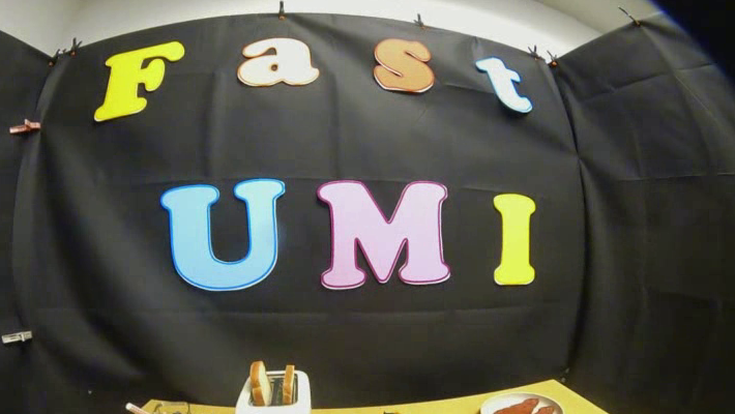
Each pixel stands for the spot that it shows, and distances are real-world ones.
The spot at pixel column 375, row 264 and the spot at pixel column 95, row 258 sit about 71 centimeters from each other.
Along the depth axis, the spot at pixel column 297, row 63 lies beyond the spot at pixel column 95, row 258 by 27 centimeters.
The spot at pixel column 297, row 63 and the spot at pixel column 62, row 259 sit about 90 centimeters from each other.
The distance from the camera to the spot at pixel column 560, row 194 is 104 centimeters.
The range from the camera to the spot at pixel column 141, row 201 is 72 centimeters.
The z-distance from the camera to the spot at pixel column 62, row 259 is 61 centimeters.
